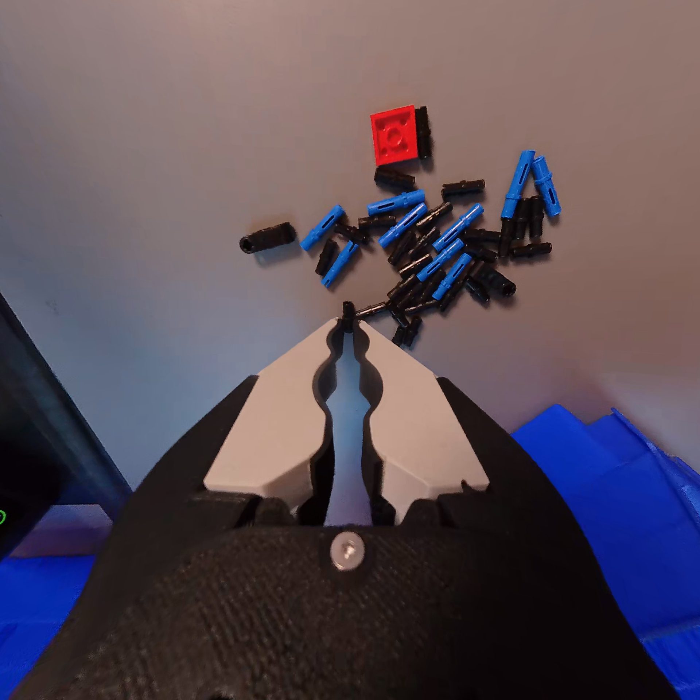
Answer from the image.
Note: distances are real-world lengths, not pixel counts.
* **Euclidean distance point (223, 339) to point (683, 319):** 24.1 cm
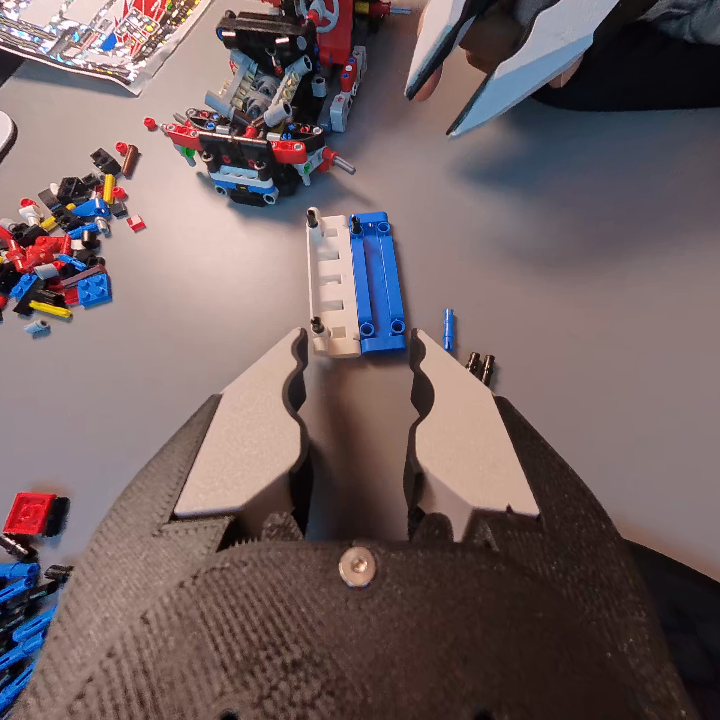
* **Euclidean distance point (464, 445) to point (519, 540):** 2.3 cm
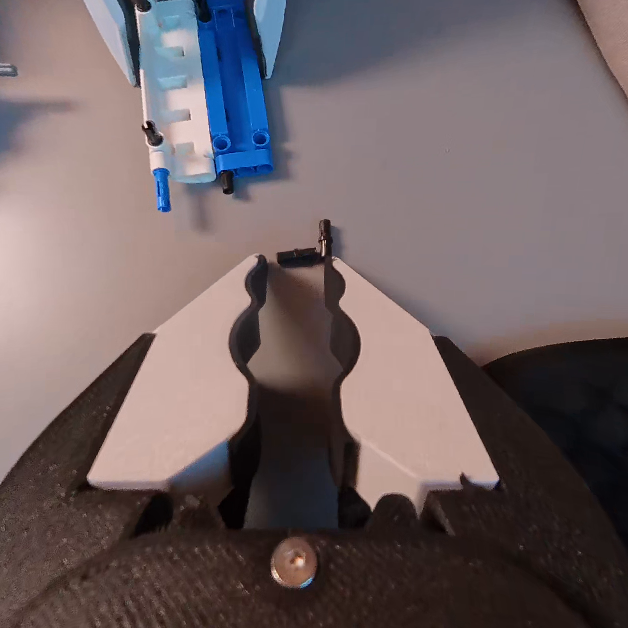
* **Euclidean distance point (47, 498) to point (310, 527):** 9.8 cm
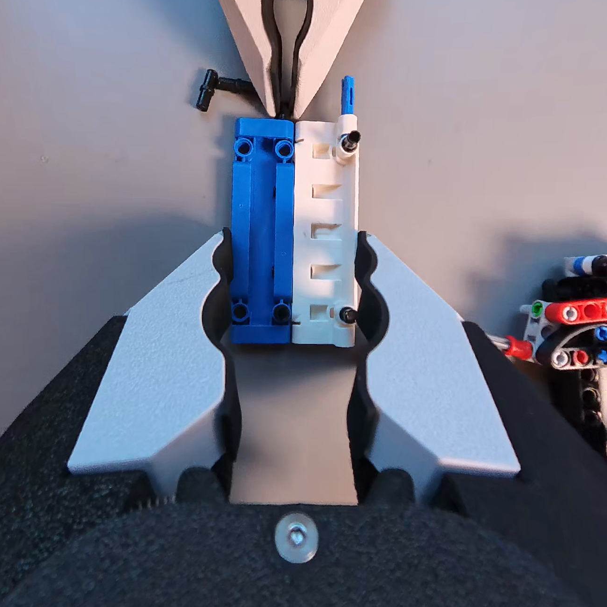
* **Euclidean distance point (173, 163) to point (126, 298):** 5.8 cm
